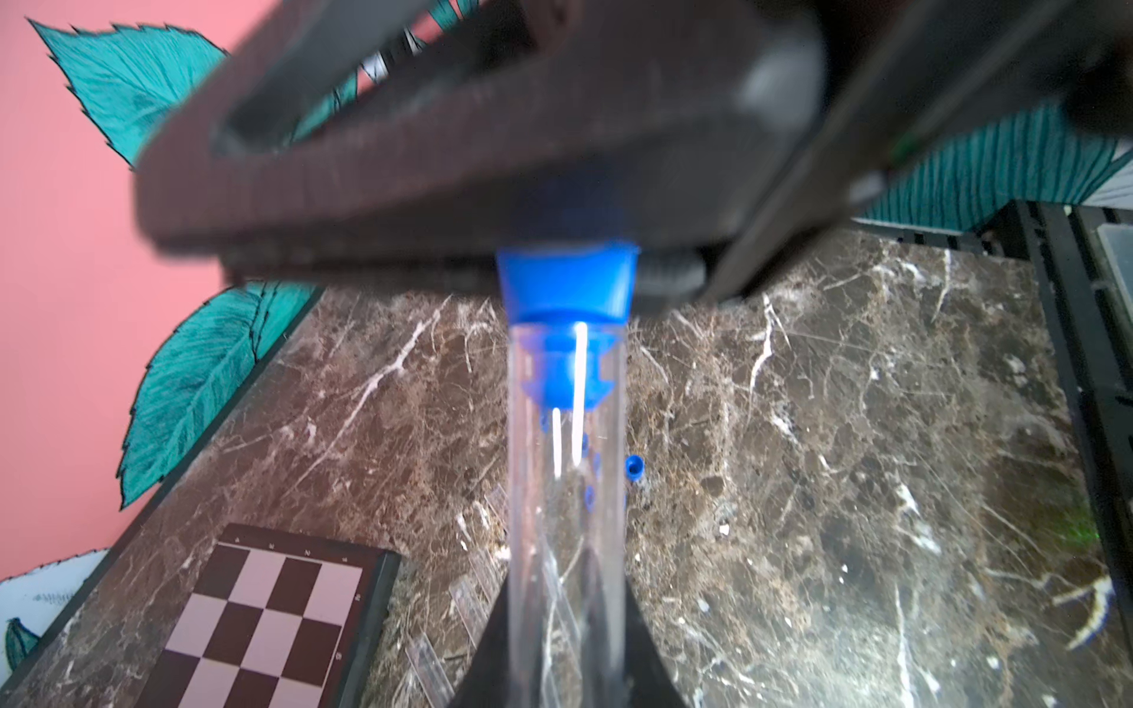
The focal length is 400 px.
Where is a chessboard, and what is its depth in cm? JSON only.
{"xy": [273, 640], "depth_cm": 27.3}
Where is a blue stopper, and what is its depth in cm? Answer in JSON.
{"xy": [639, 470], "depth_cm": 31.5}
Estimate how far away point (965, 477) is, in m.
0.296
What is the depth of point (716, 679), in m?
0.256
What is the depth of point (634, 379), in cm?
37.4
